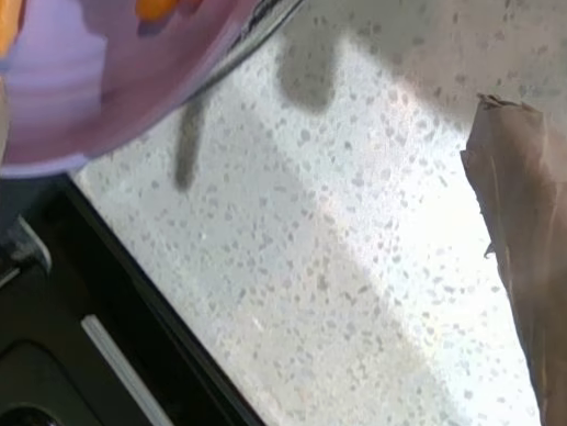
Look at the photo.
Using depth, how far is the point at [564, 174] from the point at [66, 294]? No need to be exact.
Answer:
0.22 m
From the camera's point of view, is the point at [281, 145] more than 0.1 m away? Write 1 for yes and 0 for no.
Answer:
1
Distance from camera to the point at [58, 244] minus distance to the point at [353, 253]: what is it? No need to be exact.
Answer:
0.05 m
The point at [66, 294] vs the point at [458, 389]: is the first one nearer the camera? Write 1 for yes and 0 for no.
Answer:
0
How much larger is the depth of the point at [369, 309] than that of the point at [564, 174]? No need to be exact.
Answer:
0.13 m
The point at [369, 309] to the point at [58, 244], how far? No need to be exact.
Answer:
0.13 m
